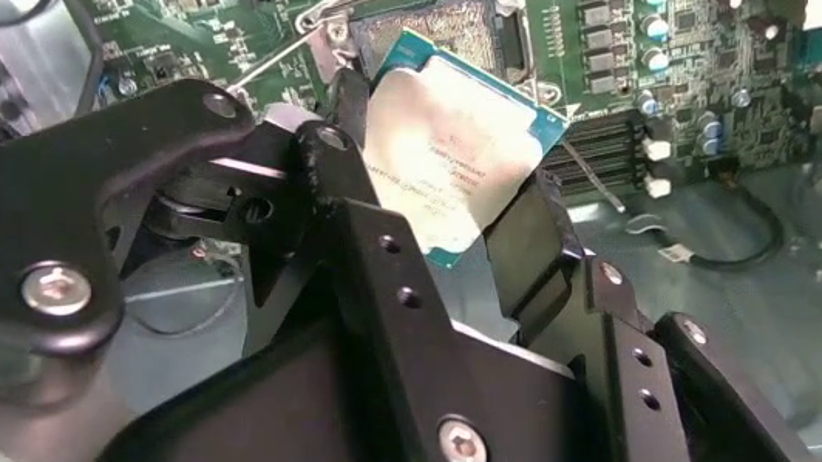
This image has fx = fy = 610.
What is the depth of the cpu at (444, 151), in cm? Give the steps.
Physical span ≈ 4.2 cm
Edge pixels: (370, 102), (513, 197)
Span in the image = √((513 - 370)² + (197 - 102)²) = 172 px
Distance from the camera = focal length × physical span / span in the image = 610 × 4.2 / 172 = 14.9 cm
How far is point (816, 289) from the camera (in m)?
0.23
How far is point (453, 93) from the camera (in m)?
0.14
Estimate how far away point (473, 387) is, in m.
0.07
